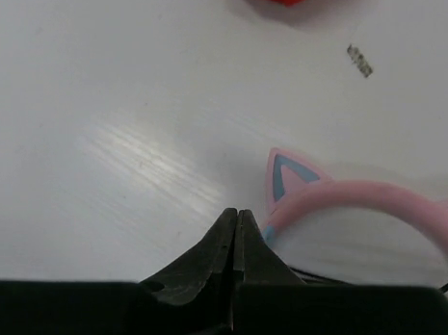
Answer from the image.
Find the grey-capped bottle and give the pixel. no grey-capped bottle visible
